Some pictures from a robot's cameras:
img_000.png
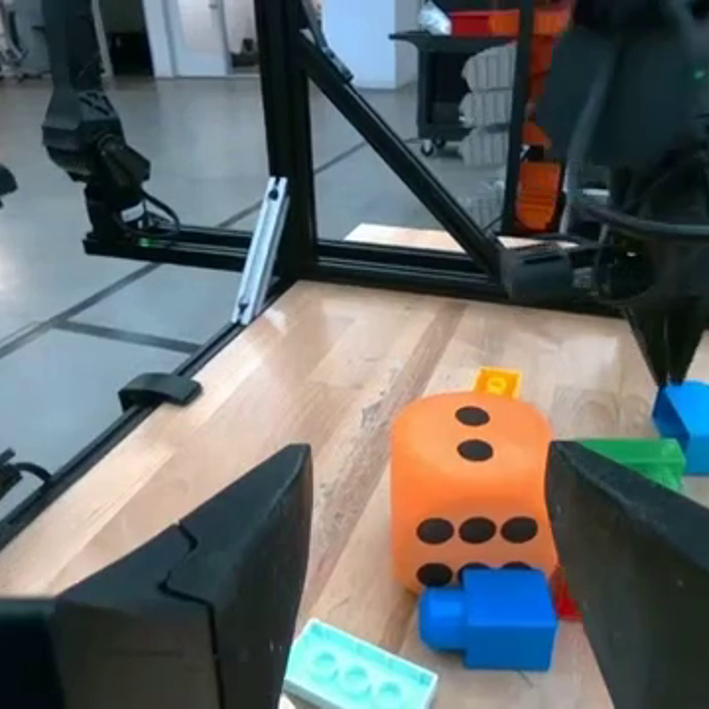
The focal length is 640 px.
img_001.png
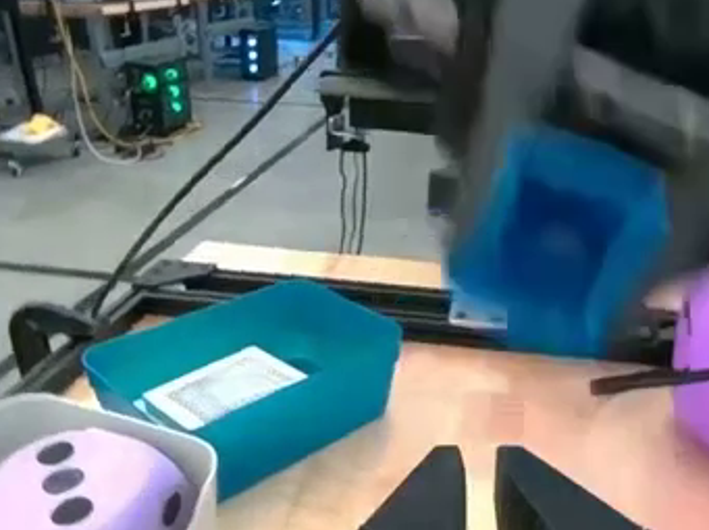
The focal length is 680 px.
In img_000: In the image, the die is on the right.
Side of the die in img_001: left.
